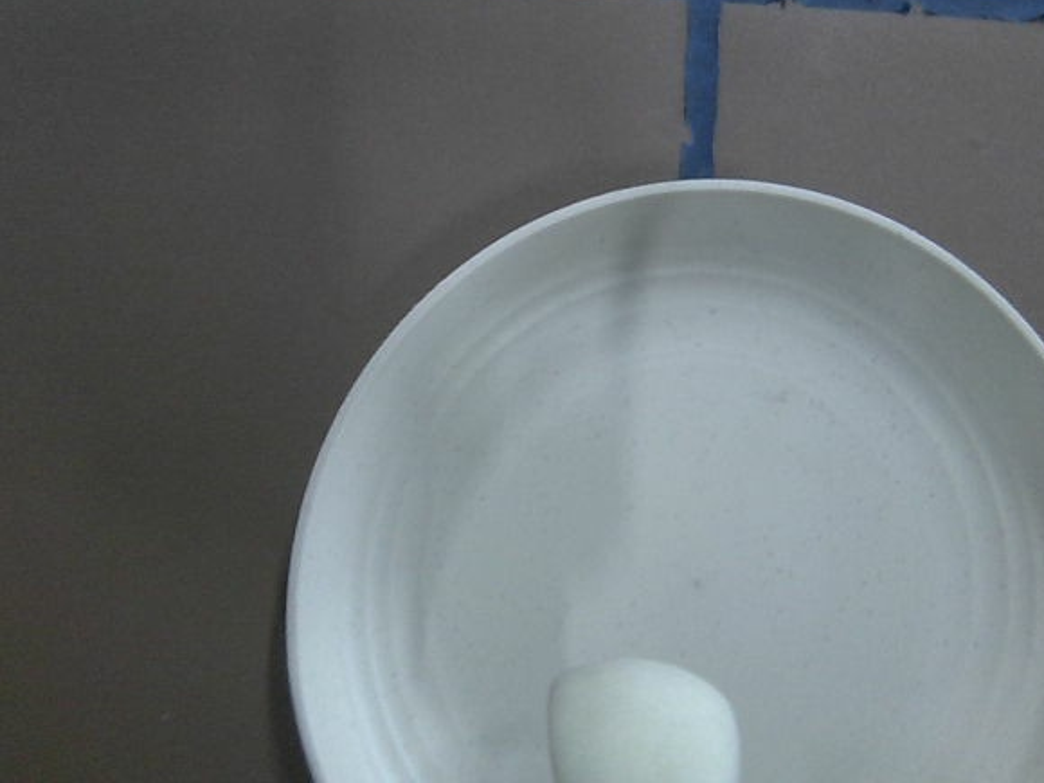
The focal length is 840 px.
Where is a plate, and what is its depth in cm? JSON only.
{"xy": [713, 427], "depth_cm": 22.7}
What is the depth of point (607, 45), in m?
0.239
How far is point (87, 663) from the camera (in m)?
0.220
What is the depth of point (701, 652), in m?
0.221
